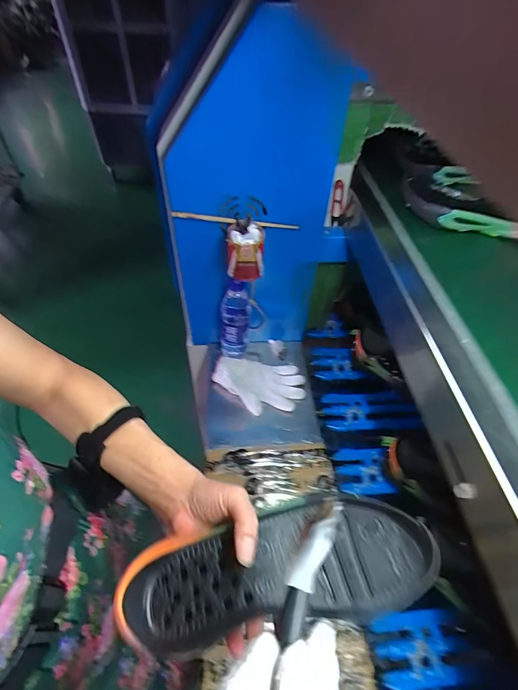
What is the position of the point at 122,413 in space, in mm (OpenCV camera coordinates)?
(-155, 77, 406)

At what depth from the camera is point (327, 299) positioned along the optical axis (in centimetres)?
89.1

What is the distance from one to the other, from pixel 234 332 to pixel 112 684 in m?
0.57

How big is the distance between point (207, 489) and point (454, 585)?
0.46m

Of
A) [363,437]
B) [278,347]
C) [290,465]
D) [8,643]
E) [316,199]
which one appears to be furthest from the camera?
[278,347]

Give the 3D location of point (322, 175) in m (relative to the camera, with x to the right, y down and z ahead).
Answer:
(0.091, -0.243, 0.512)

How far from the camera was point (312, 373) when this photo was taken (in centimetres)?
90.6

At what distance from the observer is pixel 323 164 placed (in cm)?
48.5

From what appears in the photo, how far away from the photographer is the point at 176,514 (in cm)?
34.9

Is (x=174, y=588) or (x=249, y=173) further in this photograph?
(x=249, y=173)

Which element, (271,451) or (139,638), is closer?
(139,638)

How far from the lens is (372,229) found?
66.3 cm

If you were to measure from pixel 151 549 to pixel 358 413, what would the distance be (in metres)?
0.60

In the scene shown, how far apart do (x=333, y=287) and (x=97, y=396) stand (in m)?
0.60

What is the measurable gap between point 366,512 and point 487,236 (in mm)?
485

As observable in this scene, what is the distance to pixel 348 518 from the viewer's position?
12.69 inches

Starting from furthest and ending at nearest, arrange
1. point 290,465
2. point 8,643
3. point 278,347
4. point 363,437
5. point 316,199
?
point 278,347 > point 363,437 > point 290,465 > point 316,199 > point 8,643

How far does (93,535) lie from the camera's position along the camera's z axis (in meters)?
0.39

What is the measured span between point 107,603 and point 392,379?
68.4cm

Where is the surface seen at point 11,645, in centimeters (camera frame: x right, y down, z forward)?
(-18.1, 22.0, 26.1)

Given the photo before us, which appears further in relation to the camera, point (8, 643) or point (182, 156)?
point (182, 156)

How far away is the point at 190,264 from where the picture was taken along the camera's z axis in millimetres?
928

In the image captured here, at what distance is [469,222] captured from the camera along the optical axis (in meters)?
0.56
